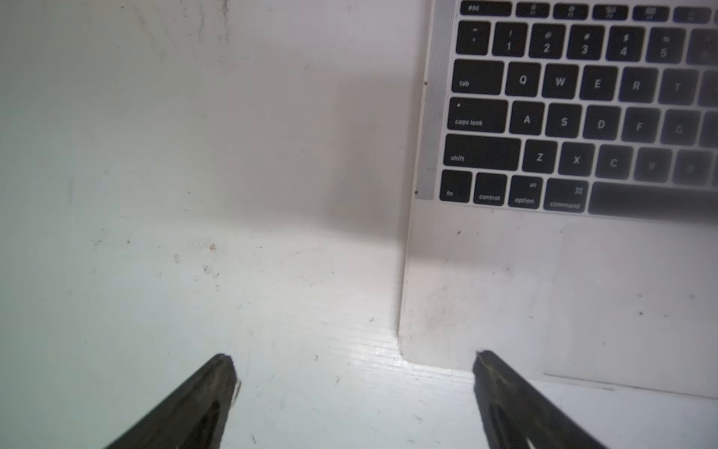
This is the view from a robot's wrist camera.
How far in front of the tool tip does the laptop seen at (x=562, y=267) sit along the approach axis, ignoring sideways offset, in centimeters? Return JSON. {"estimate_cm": 5.3}
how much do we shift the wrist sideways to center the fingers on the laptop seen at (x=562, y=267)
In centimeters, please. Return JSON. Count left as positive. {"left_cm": -11.6}
